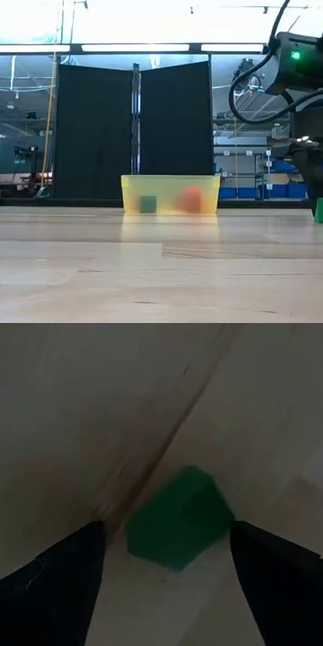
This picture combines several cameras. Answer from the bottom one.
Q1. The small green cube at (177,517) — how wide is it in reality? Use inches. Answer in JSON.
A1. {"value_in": 1.4}

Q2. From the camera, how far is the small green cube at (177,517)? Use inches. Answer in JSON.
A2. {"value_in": 4.2}

